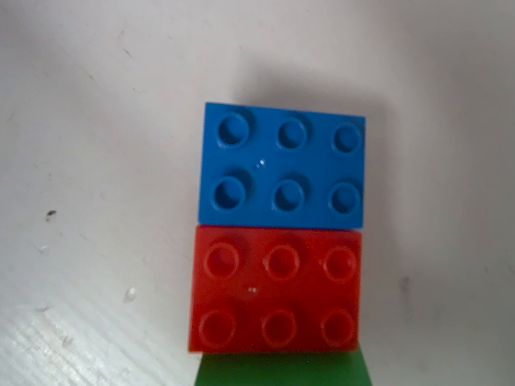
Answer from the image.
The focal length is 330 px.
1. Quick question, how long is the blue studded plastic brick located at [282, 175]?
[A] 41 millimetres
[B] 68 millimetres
A
